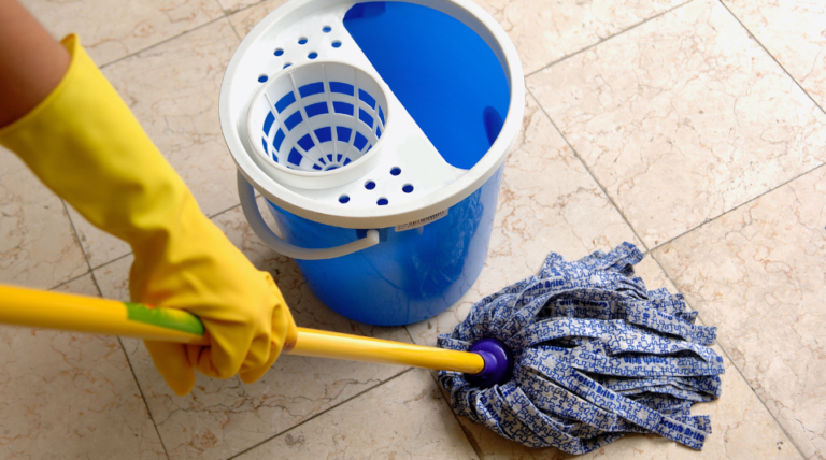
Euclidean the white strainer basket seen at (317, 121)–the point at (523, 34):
15.2 in
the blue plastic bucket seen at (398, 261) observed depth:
31.7 in
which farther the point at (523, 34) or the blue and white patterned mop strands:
the point at (523, 34)
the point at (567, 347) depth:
34.0 in
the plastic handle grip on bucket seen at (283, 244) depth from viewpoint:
30.9 in
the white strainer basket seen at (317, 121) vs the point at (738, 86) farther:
the point at (738, 86)
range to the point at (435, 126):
37.8 in
